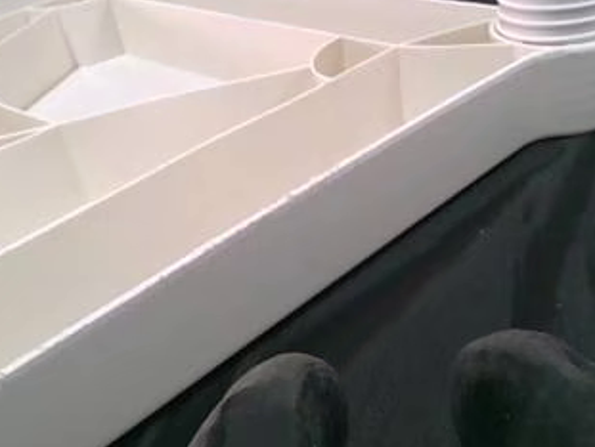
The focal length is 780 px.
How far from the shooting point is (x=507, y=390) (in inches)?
3.24

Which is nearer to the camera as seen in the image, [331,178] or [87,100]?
[331,178]

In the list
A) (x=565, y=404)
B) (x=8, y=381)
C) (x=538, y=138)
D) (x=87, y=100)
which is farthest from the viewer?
(x=87, y=100)

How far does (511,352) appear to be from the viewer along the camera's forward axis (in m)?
0.087

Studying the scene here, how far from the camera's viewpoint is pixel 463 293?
184mm

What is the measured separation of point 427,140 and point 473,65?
0.052m

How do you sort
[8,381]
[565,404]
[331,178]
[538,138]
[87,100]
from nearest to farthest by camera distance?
[565,404]
[8,381]
[331,178]
[538,138]
[87,100]

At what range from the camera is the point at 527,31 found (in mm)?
233

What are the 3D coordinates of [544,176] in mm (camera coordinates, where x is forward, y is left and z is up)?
(225, -73, 14)

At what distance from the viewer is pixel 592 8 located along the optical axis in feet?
0.740

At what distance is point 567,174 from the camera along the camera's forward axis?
225 millimetres

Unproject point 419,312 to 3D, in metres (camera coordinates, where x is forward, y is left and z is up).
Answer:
(0.181, -0.029, -0.021)

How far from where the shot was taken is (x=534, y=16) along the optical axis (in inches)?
9.07

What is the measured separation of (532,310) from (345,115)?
0.093m

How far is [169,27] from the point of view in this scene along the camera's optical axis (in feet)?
1.204

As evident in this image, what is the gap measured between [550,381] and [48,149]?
0.197 m

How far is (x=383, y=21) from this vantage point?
11.50 inches

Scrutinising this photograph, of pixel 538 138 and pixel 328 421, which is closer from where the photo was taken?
pixel 328 421

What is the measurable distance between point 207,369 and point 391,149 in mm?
69

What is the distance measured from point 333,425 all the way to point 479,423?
0.059 ft

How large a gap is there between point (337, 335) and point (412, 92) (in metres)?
0.106

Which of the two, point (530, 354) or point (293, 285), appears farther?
point (293, 285)

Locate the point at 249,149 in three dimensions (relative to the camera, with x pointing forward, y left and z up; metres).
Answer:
(0.217, 0.013, 0.020)
